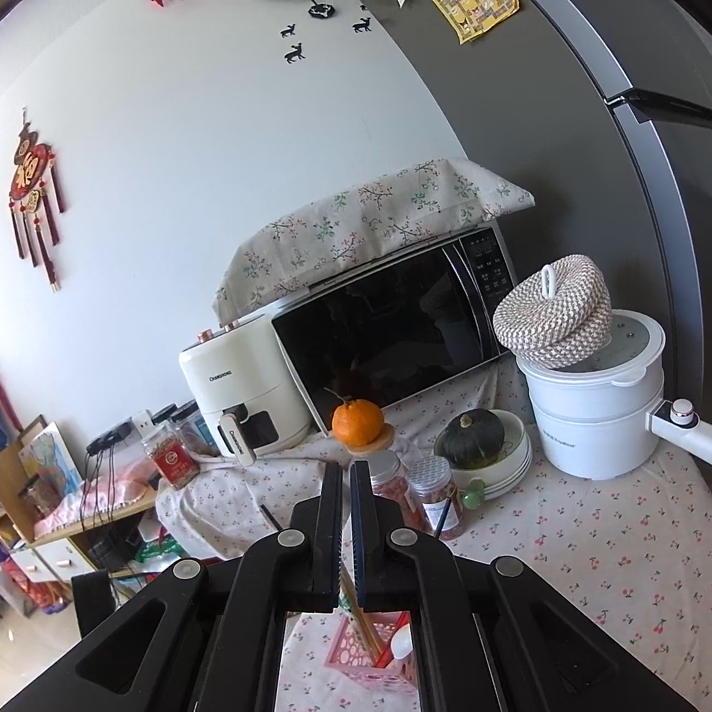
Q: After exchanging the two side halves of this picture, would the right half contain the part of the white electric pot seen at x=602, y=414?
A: no
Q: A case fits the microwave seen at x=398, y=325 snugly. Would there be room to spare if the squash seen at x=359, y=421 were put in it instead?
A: yes
